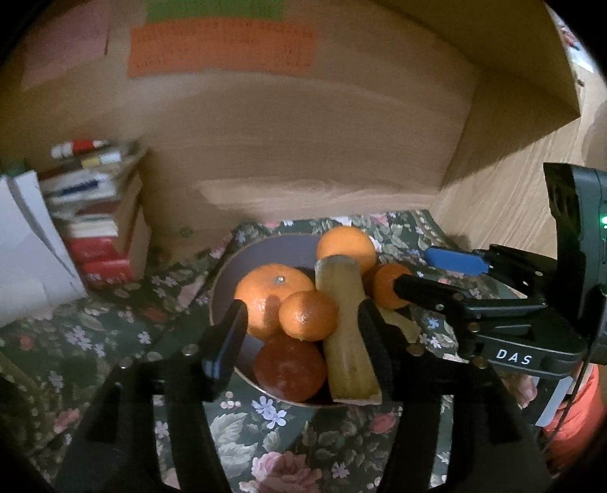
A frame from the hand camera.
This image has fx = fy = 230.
How wide is the small mandarin near x=308, y=315, for grasping purposes? Answer: 3.7 centimeters
What's the distance from my viewpoint to the brown bowl near x=227, y=273? Answer: 21.4 centimeters
What depth would a depth sensor at the camera report for the red fruit near x=290, y=366? Answer: 12.6 centimeters
how far away is the small mandarin near x=308, y=315 from the camera in this shot Answer: 12.9 centimeters
how far is the red fruit near x=290, y=366 from the small mandarin near x=308, y=315 in real life Answer: 3.4 centimeters
